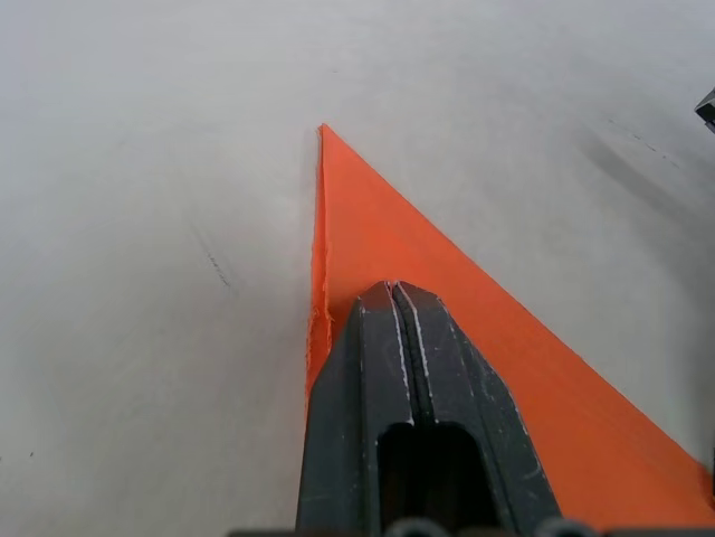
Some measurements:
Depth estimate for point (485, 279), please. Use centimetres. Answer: 11.3
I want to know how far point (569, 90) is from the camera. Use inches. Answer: 6.4
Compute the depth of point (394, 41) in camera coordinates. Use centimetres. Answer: 16.1
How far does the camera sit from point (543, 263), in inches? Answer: 4.7
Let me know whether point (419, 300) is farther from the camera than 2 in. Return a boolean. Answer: true
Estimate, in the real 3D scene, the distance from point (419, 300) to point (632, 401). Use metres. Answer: 0.058
